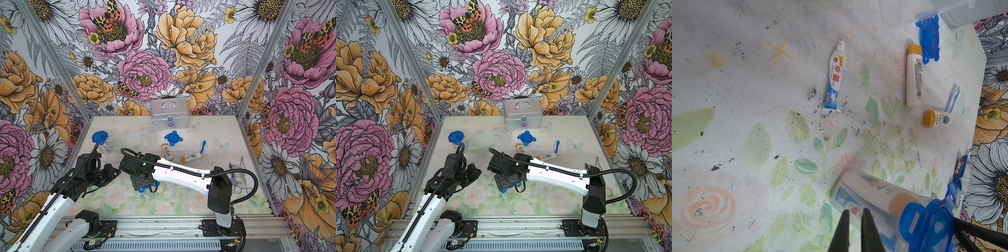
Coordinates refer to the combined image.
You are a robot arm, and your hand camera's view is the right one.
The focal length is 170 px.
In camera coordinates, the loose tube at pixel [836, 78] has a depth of 23.7 centimeters.
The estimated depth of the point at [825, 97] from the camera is 24.8 centimeters.
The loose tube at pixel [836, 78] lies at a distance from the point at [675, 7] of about 16.0 centimeters.
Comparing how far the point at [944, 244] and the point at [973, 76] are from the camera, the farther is the point at [973, 76].
